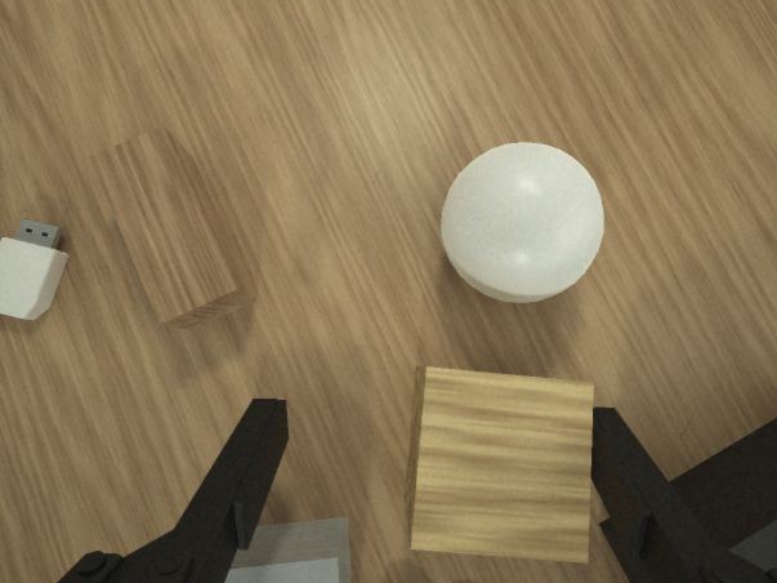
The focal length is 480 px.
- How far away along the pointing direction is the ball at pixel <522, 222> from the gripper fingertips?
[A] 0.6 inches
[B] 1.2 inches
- [A] 0.6 inches
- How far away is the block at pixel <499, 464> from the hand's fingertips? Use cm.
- 2.5 centimeters
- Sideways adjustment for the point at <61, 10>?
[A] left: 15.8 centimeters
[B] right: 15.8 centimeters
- [A] left: 15.8 centimeters
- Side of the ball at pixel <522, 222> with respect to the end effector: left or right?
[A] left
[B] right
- [B] right
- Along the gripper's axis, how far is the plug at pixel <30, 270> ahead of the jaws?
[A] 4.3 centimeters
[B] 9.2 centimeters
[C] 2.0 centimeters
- [A] 4.3 centimeters
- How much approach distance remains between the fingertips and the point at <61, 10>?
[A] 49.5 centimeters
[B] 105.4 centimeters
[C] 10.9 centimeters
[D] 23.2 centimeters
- [C] 10.9 centimeters
